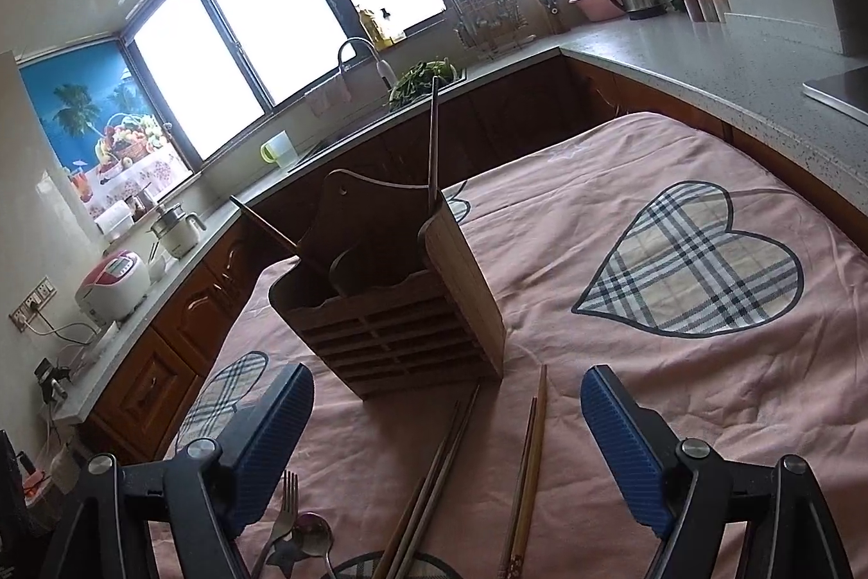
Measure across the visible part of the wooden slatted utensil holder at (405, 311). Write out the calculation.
True size ~ 18.7 cm
Edge pixels: (340, 170), (411, 388)
Size in pixels = sqrt((411 - 340)**2 + (388 - 170)**2) = 229 px
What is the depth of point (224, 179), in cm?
207.9
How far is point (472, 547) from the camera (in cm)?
19.4
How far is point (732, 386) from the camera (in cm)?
18.8
